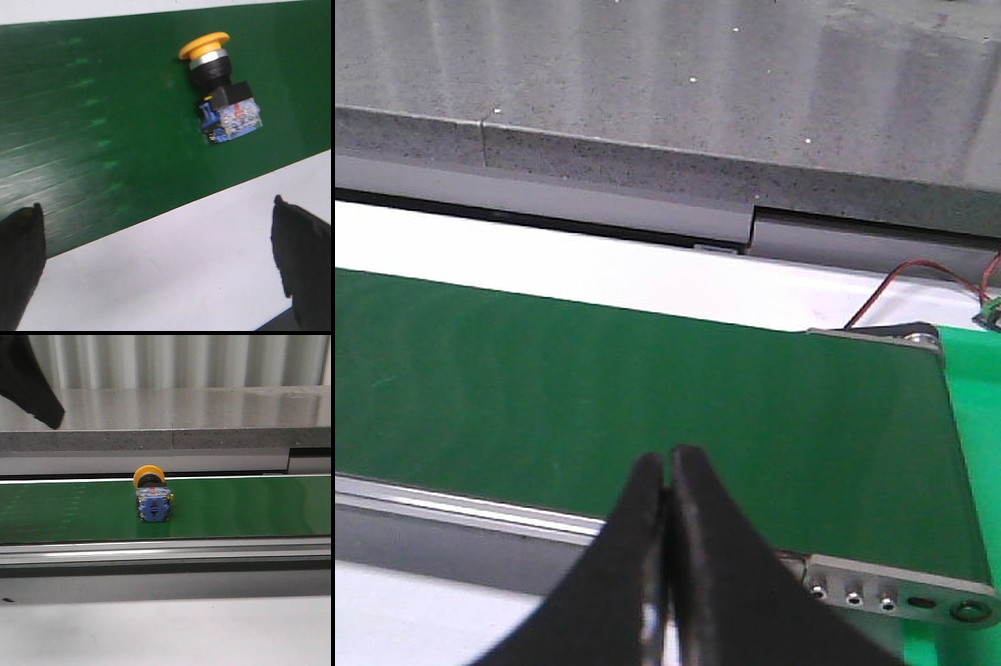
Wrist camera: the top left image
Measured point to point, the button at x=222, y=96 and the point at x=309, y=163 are 8 inches apart.
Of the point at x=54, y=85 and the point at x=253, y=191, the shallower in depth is the point at x=54, y=85.
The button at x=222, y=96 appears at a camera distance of 9 inches.
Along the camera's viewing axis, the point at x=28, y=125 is 8 inches out.
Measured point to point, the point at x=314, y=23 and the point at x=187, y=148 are 7 inches apart.
